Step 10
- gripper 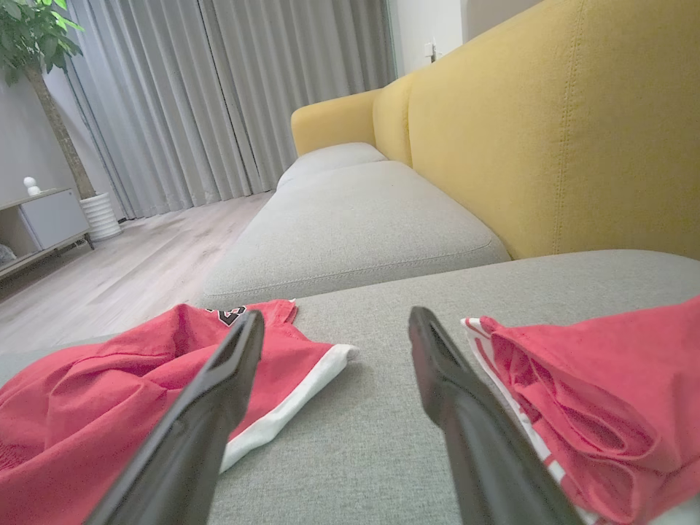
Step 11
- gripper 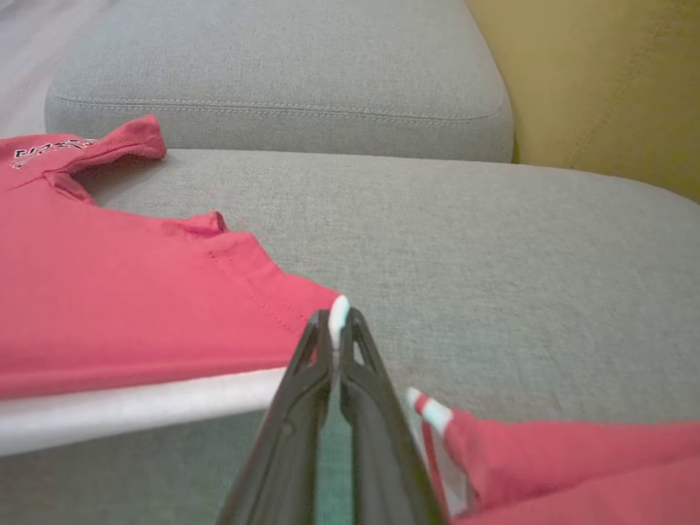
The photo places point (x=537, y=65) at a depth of 43 centimeters.
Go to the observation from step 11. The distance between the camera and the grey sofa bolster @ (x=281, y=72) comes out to 39 centimeters.
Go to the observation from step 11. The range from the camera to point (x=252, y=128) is 38 centimeters.
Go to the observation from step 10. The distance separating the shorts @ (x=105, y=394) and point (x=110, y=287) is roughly 191 centimeters.
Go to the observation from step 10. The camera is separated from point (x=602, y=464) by 14 centimeters.
